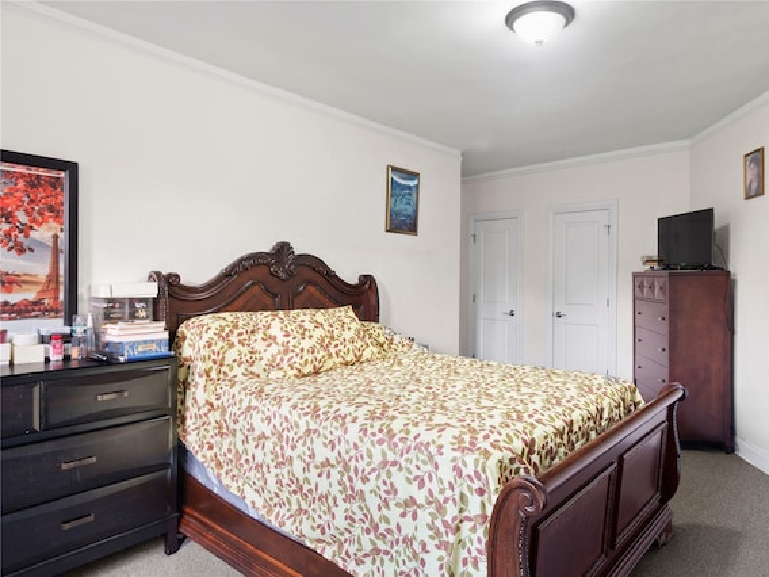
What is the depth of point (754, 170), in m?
3.54
